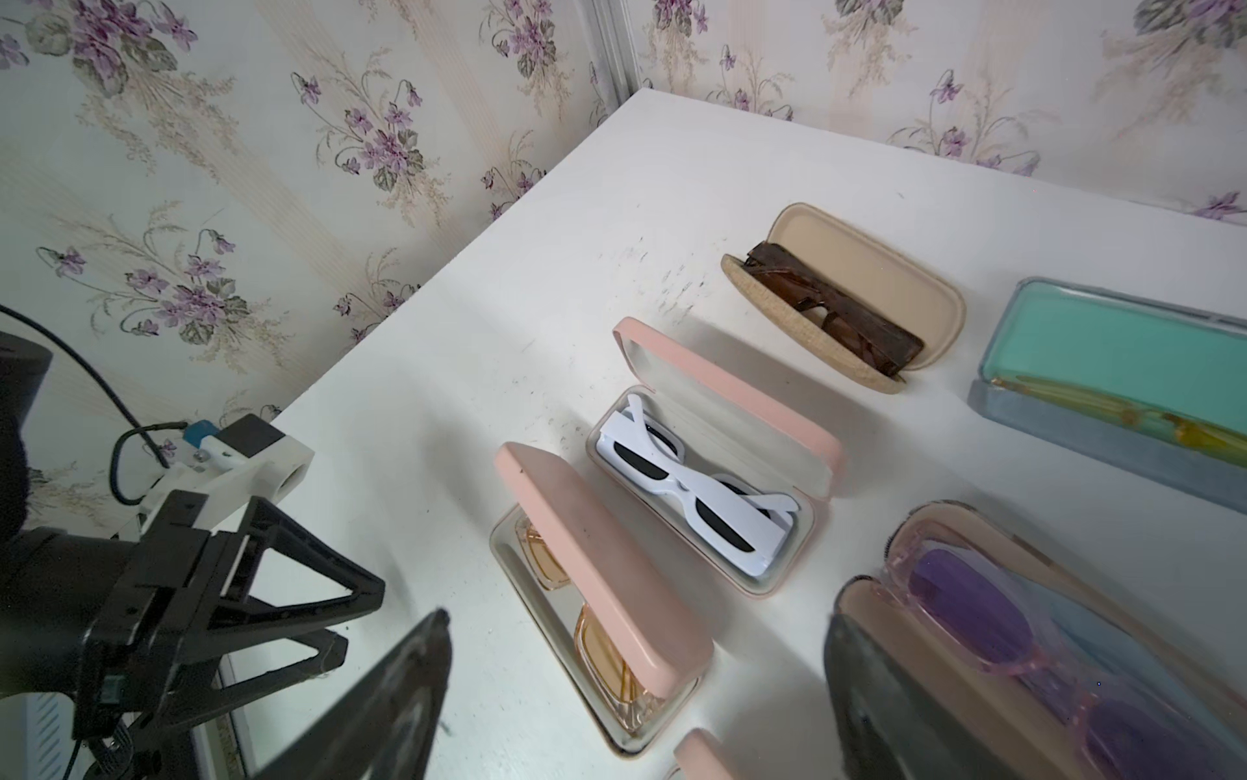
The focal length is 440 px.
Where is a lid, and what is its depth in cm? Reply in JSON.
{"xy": [660, 637], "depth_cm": 21.1}
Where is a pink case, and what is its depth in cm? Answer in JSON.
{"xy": [764, 442], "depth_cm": 26.7}
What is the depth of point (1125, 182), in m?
0.355
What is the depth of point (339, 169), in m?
0.465
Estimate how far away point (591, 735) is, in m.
0.252
